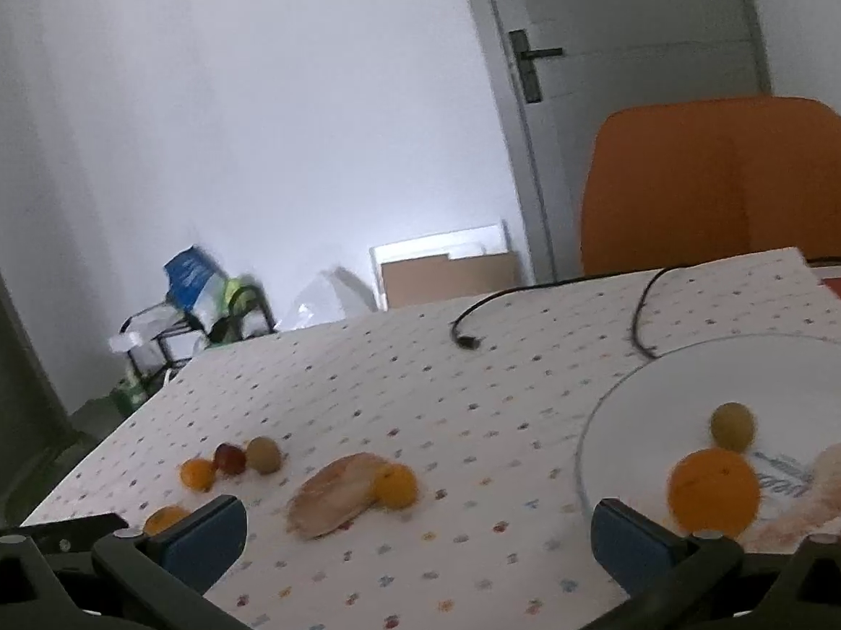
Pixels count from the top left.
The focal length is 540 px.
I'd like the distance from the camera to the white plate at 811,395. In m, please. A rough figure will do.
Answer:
0.25 m.
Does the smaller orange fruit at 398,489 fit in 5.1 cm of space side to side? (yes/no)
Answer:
Yes.
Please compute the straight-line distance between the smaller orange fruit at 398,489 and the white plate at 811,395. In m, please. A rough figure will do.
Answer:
0.25 m.
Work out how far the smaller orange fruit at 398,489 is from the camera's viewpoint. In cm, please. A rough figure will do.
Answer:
30 cm.
